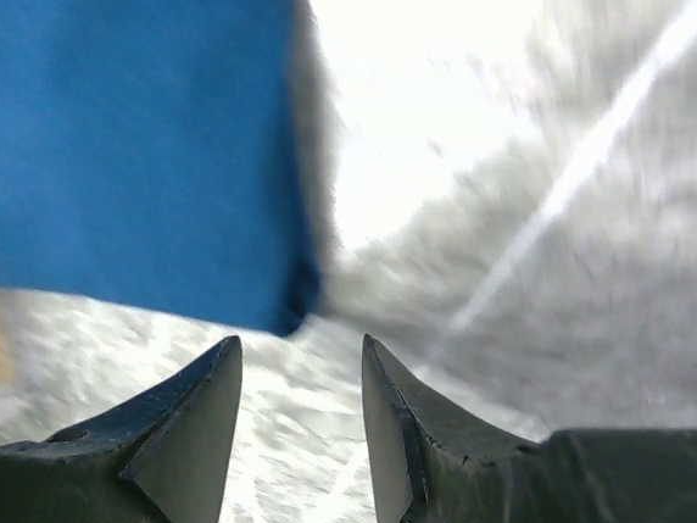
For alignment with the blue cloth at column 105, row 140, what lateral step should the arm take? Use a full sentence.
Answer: The off-center distance of the blue cloth at column 105, row 140 from the gripper centerline is 7.1 centimetres left.
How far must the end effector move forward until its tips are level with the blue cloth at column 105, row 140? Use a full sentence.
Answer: In the gripper's forward direction, the gap from the tips to the blue cloth at column 105, row 140 measures 6.9 centimetres.
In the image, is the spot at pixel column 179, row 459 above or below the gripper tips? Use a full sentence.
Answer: The spot at pixel column 179, row 459 appears below the gripper tips in the image.
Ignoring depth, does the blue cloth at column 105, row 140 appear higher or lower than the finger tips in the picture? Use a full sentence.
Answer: The blue cloth at column 105, row 140 is higher in the picture.
